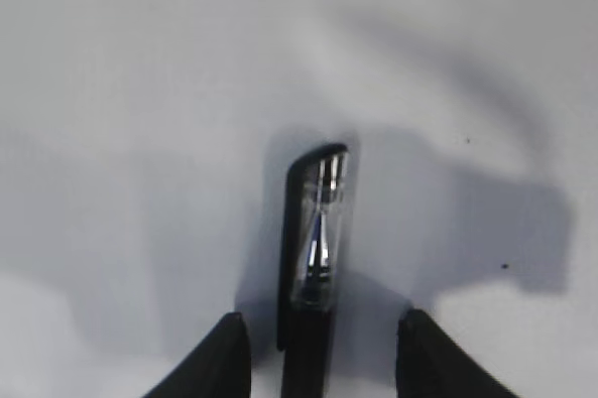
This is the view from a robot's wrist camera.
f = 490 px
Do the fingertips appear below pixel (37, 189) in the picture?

yes

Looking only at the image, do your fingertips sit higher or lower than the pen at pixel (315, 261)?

lower

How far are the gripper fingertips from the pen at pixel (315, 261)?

roughly 1.9 centimeters

